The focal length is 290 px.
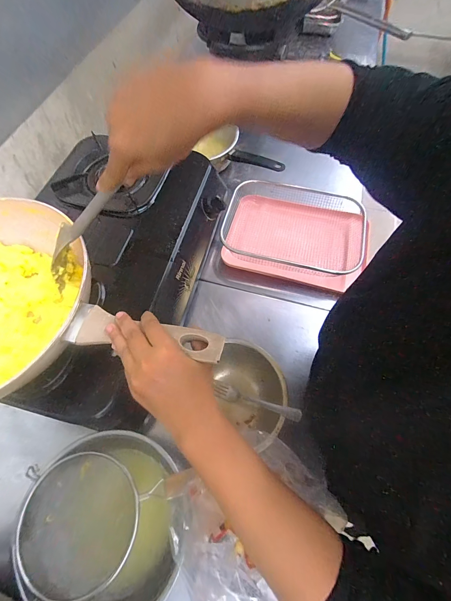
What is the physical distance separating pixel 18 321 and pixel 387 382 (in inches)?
19.16

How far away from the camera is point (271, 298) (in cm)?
60.4

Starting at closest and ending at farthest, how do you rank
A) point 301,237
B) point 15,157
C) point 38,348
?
point 38,348 → point 301,237 → point 15,157

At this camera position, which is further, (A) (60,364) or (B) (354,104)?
(A) (60,364)

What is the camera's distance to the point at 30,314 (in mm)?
423

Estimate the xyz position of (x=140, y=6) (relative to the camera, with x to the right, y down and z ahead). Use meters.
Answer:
(-0.276, -0.954, 0.918)

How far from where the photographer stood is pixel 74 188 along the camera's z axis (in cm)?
57.1

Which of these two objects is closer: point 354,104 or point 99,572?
point 354,104

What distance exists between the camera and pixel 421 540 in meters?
0.278

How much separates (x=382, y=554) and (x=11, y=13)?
1.258 m

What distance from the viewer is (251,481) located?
0.267 meters

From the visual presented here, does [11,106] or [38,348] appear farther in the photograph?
[11,106]

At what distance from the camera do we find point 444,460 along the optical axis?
11.98 inches

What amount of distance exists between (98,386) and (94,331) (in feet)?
0.465

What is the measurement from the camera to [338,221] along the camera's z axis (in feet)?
2.209

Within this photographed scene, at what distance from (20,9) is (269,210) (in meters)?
0.815

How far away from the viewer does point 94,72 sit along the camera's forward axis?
987 mm

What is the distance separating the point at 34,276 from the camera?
450mm

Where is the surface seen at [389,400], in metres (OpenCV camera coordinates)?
(0.190, 0.116, 0.342)

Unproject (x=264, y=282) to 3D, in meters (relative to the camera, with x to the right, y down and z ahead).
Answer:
(0.082, -0.039, 0.609)

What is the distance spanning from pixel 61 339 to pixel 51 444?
0.909 ft

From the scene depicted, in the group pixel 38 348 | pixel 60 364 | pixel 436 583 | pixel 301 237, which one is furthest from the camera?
pixel 301 237

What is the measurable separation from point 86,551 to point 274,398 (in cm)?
33.2
